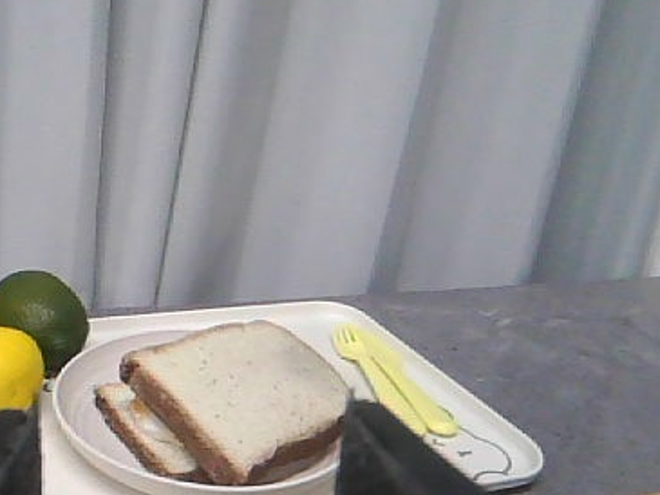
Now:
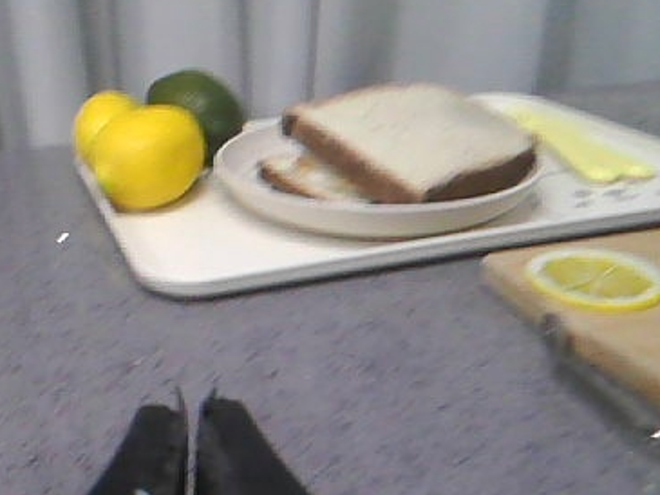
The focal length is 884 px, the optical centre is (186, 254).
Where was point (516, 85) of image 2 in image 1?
[350, 283]
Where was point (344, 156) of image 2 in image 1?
[176, 418]
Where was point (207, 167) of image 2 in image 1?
[45, 376]
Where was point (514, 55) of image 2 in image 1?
[350, 256]
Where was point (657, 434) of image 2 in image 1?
out of view
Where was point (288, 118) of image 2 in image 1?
[129, 362]
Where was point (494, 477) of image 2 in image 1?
out of view
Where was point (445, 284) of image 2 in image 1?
out of view
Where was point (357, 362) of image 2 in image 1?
out of view
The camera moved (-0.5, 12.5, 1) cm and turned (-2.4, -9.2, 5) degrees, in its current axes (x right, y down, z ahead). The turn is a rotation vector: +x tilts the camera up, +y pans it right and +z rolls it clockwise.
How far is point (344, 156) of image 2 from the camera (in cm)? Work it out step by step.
Same point in image 1: (176, 418)
Lens distortion: small
Corrected for the turn = (176, 418) rotated by (2.4, 9.2, -5) degrees = (331, 376)
Parallax in y = 376 - 156 = 220 px
Pixels from centre = 376 - 254 = 122 px
Depth = (focal length * move down - pixels from centre * move ahead) / parallax = (884 * 12.5 - 122 * 1) / 220 = (11050 - 122) / 220 = 10928 / 220 = 49.7 cm
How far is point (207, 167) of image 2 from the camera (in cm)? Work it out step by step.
Same point in image 1: (45, 376)
Lens distortion: small
Corrected for the turn = (45, 376) rotated by (2.4, 9.2, -5) degrees = (198, 343)
Parallax in y = 343 - 167 = 176 px
Pixels from centre = 343 - 254 = 89 px
Depth = (focal length * move down - pixels from centre * move ahead) / parallax = (884 * 12.5 - 89 * 1) / 176 = (11050 - 89) / 176 = 10961 / 176 = 62.3 cm
